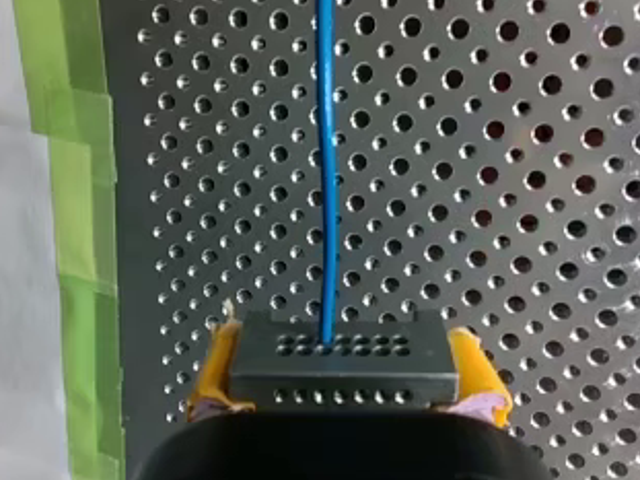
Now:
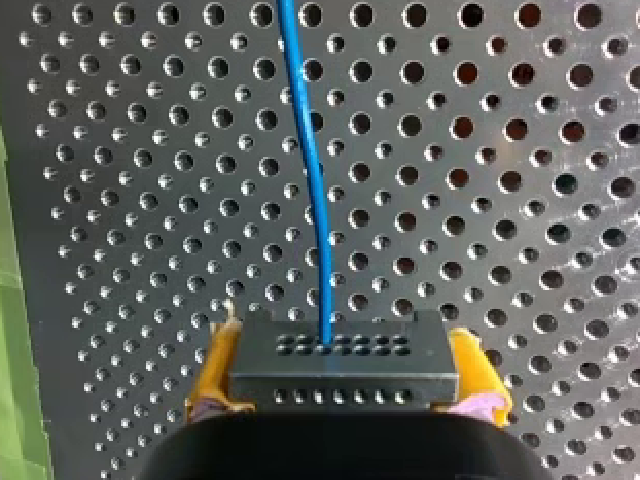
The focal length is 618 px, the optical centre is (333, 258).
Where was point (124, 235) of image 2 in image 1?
[217, 255]
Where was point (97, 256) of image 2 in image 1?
[190, 272]
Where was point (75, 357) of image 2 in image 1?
[159, 361]
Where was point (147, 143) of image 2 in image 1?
[247, 176]
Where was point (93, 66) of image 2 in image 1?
[205, 107]
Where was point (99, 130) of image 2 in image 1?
[205, 163]
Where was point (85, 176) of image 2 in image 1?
[187, 201]
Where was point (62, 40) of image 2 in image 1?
[180, 83]
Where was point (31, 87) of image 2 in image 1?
[147, 121]
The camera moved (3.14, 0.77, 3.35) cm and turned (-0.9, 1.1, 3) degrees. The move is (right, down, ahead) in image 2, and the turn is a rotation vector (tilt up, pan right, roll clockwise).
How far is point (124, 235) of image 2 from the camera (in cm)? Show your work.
Same point in image 1: (217, 255)
Lens distortion: small
Without the rotation = (217, 255) rotated by (0.9, -1.1, -3) degrees = (204, 252)
Parallax in x = 204 - 124 = 80 px
Pixels from centre = 204 - 333 = -129 px
Depth = (focal length * move right - pixels from centre * move ahead) / parallax = (618 * 3.14 - (-129) * 3.35) / 80 = (1940.52 - (-432.15)) / 80 = 2372.67 / 80 = 29.7 cm
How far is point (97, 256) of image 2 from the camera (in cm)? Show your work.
Same point in image 1: (190, 272)
Lens distortion: small
Without the rotation = (190, 272) rotated by (0.9, -1.1, -3) degrees = (178, 270)
Parallax in x = 178 - 97 = 81 px
Pixels from centre = 178 - 333 = -155 px
Depth = (focal length * move right - pixels from centre * move ahead) / parallax = (618 * 3.14 - (-155) * 3.35) / 81 = (1940.52 - (-519.25)) / 81 = 2459.77 / 81 = 30.4 cm
